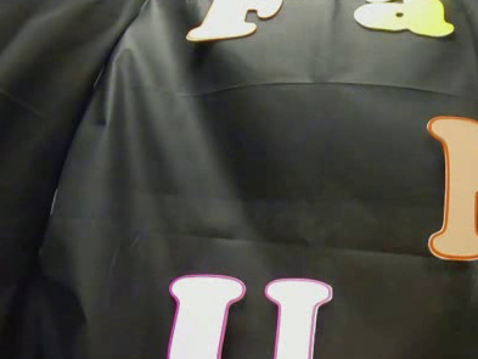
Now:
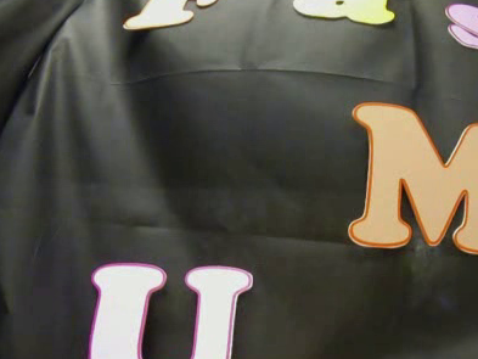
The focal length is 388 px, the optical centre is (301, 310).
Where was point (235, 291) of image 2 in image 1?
[315, 303]
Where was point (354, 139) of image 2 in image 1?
[430, 152]
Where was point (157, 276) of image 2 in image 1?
[236, 288]
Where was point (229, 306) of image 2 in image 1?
[309, 317]
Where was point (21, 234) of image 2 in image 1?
[97, 243]
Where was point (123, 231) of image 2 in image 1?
[200, 243]
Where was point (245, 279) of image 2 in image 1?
[325, 291]
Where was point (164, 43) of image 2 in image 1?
[231, 55]
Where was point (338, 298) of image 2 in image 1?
[418, 310]
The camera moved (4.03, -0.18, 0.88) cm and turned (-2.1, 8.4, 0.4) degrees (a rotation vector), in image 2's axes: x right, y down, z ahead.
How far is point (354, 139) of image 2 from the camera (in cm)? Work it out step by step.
In image 1: (430, 152)
Lens distortion: too large to triangulate
Depth ≈ 64.2 cm
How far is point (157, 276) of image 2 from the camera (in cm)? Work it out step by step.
In image 1: (236, 288)
Lens distortion: too large to triangulate
Depth ≈ 65.8 cm
